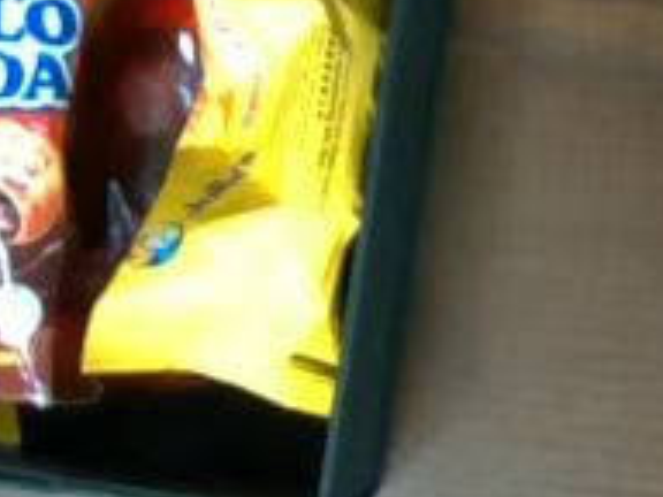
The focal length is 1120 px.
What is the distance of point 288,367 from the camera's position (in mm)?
249

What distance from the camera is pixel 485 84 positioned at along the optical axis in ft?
1.051

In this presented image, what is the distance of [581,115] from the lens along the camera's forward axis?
315 millimetres

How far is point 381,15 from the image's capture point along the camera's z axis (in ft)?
0.844

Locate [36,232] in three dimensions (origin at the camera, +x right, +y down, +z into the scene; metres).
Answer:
(-0.060, -0.003, 0.244)

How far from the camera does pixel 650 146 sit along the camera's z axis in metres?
0.311

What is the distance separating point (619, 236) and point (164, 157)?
12.6 cm

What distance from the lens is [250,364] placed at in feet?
0.806

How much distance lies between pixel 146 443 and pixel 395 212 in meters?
0.098

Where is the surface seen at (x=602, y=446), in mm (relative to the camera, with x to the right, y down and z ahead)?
(76, 55, 304)

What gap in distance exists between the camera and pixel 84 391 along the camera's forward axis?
261 mm

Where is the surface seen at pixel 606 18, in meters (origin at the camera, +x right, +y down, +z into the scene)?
(0.079, -0.066, 0.317)

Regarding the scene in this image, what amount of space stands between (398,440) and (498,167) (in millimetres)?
82

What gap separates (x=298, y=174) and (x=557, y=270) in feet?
0.342

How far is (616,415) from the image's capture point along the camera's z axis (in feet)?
0.999

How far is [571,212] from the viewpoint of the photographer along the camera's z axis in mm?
312
